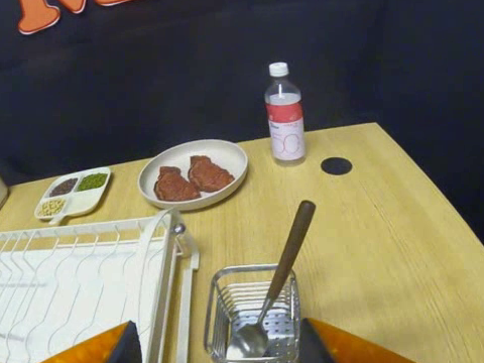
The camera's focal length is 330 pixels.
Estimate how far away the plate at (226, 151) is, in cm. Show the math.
Physical span ≈ 19.7 cm
Edges: (139, 189), (247, 162)
Apparent span = √((247 − 139)² + (189 − 162)²) = 111 px
Distance = focal length × physical span / apparent span = 330 × 19.7 / 111 = 58.6 cm
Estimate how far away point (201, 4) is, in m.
0.53
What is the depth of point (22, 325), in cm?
35.5
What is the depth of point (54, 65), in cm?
63.1
